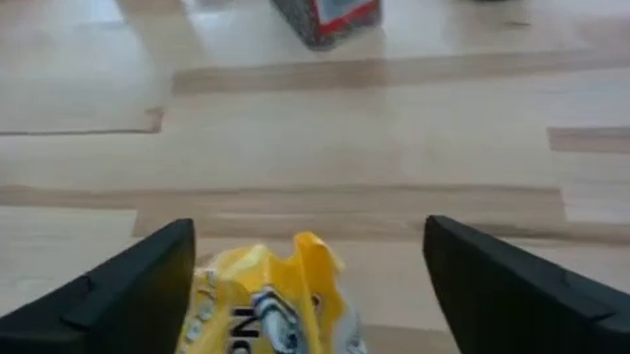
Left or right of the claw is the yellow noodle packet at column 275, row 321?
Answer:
Left.
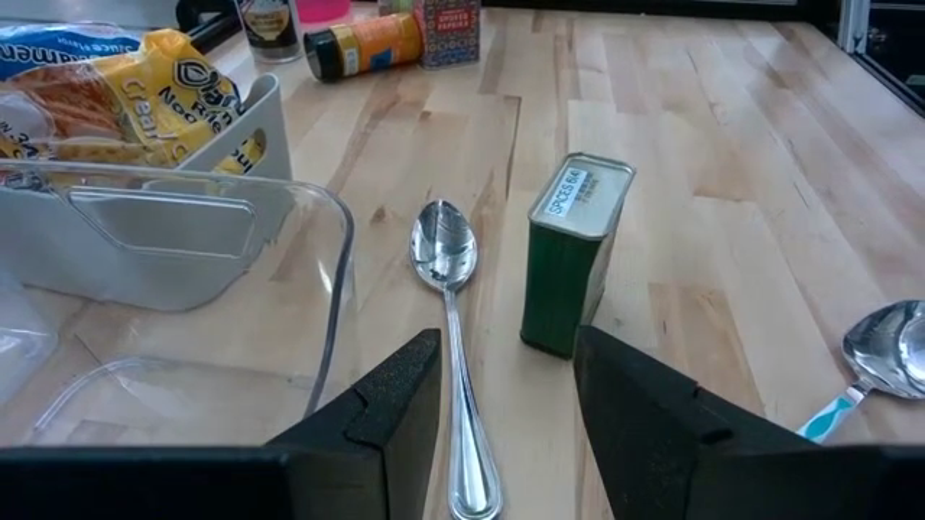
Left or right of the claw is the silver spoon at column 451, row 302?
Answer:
Left.
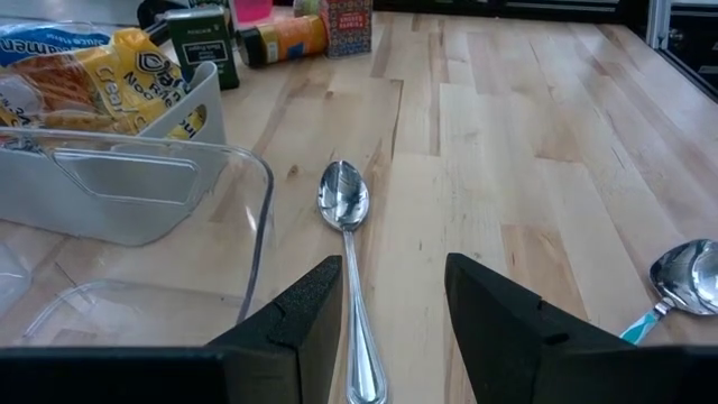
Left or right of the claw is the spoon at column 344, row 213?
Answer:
Left.
